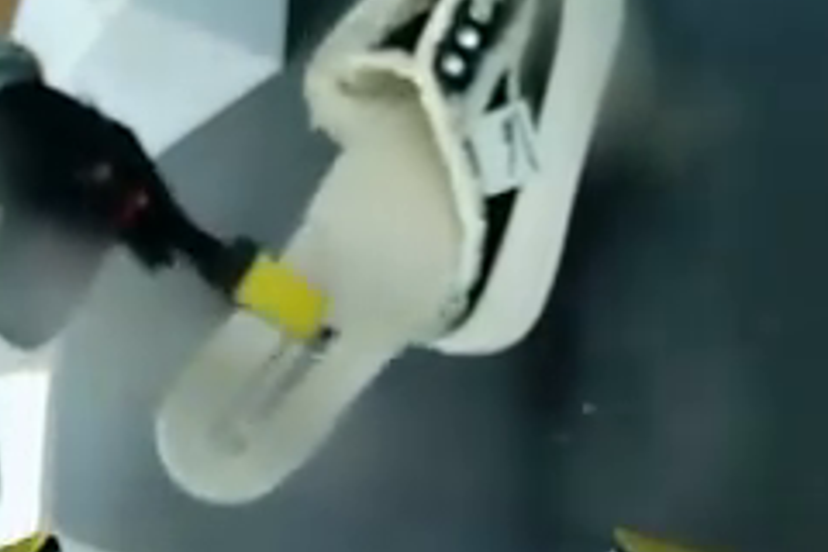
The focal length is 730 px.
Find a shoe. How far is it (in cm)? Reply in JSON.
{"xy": [491, 81], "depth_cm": 30.6}
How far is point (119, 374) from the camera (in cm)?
66.8
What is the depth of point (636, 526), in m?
0.276
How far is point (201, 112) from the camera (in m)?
0.627
